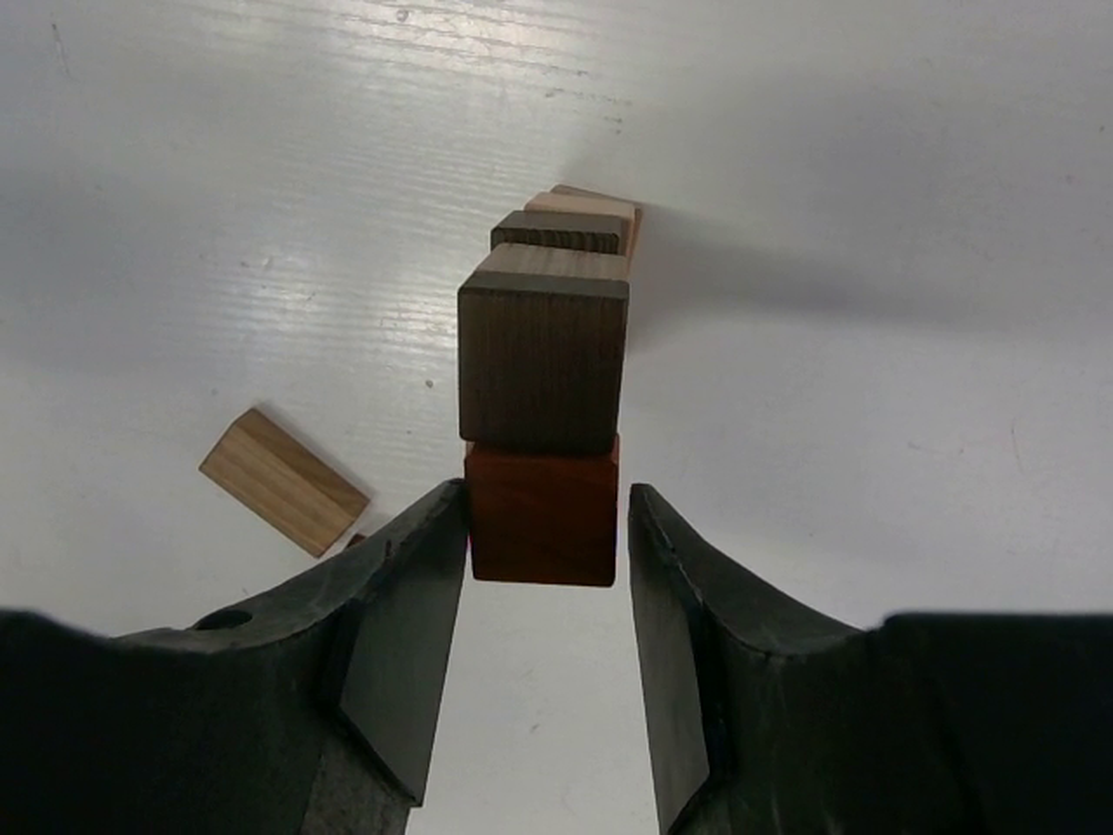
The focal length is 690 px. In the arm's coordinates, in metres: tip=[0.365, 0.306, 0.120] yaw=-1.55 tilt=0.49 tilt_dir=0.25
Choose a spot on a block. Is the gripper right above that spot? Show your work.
Block: pixel (256, 461)
Where the gripper would land: (546, 498)
Error right in the picture ≈ -0.129 m
Error up in the picture ≈ -0.045 m (measured in the arm's xy plane; from this camera angle, the point appears above the landing spot)
Picture right, in the arm's axes = (cos(yaw), sin(yaw)) = (cos(-1.55), sin(-1.55)) = (0.021, -1.000)
Picture up, in the arm's axes = (-sin(yaw), cos(yaw)) = (1.000, 0.021)
Move = error right × picture right + error up × picture up = -0.129 × (0.021, -1.000) + (-0.045) × (1.000, 0.021) = (-0.048, 0.128) m
New position = tip + move = (0.365, 0.306) + (-0.048, 0.128) = (0.317, 0.434) m
Distance to move = √((-0.048)² + 0.128²) = 0.137 m
Lined up (within 0.02 m)? 0.137 ≥ 0.02, so no
